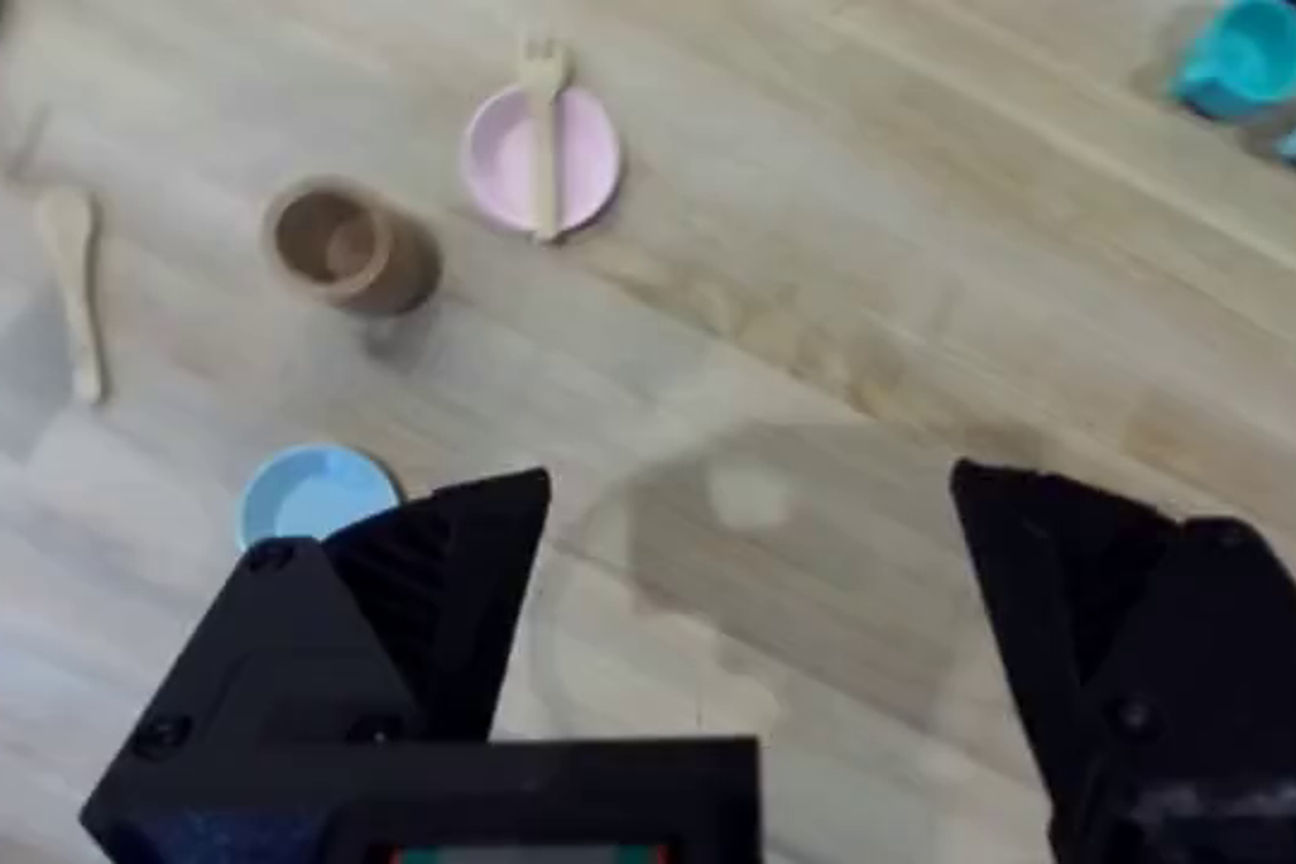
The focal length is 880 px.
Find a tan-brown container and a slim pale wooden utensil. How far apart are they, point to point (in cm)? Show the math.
Tan-brown container: pixel (327, 229), depth ~ 42.7 cm
Slim pale wooden utensil: pixel (66, 207), depth ~ 44.1 cm
Gap in the image plane ~ 13.9 cm
Depth gap = 44.1 - 42.7 = 1.4 cm
Distance = sqrt(gap in the image plane**2 + depth gap**2) = sqrt(13.9**2 + 1.4**2) = 14.0 cm
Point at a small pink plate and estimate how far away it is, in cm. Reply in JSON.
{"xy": [498, 145], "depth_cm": 45.8}
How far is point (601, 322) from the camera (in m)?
0.46
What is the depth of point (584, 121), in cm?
45.8
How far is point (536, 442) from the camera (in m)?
0.46
